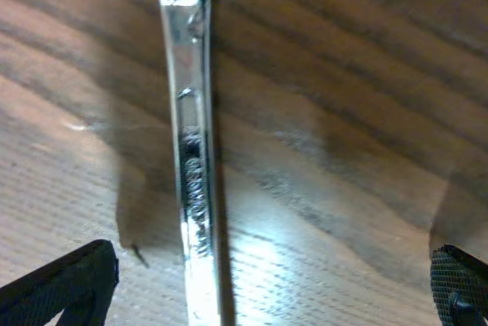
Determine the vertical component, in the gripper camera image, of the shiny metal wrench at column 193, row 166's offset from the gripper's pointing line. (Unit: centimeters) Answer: up by 2.8
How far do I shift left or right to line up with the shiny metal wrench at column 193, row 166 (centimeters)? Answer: left by 2.1
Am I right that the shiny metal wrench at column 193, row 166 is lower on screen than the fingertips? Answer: no
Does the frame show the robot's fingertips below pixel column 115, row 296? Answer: no
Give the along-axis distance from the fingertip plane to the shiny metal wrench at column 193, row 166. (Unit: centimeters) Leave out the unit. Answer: 0.7
